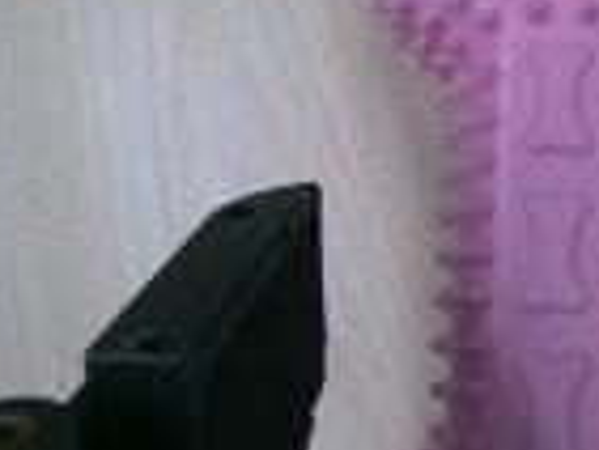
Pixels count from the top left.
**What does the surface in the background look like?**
It is a pale surface with a light wood-grain look.

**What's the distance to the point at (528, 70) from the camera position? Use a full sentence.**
Along the camera's viewing axis, the point at (528, 70) is 12.0 cm out.

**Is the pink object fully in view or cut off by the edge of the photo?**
It is cut off by the edge of the photo.

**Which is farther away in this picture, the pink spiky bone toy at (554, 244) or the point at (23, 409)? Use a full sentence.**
Ranking the pink spiky bone toy at (554, 244) and the point at (23, 409) by depth, the farther comes out as the pink spiky bone toy at (554, 244).

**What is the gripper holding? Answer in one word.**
Nothing

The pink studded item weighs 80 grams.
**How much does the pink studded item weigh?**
80 grams

